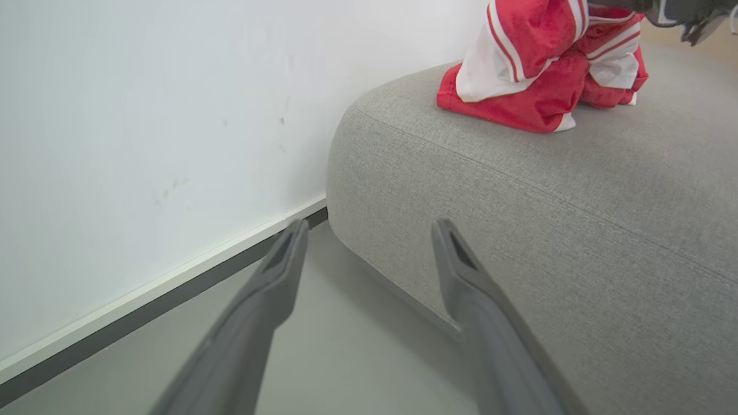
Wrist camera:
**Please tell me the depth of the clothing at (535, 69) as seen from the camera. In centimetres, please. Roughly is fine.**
28 centimetres

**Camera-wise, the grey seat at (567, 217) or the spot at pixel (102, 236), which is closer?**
the grey seat at (567, 217)

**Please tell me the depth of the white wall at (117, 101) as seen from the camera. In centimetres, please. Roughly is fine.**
34 centimetres

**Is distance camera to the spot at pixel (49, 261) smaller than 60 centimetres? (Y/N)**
Y

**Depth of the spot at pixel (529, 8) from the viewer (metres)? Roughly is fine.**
0.27 metres

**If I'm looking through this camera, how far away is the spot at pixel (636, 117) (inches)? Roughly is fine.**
14 inches

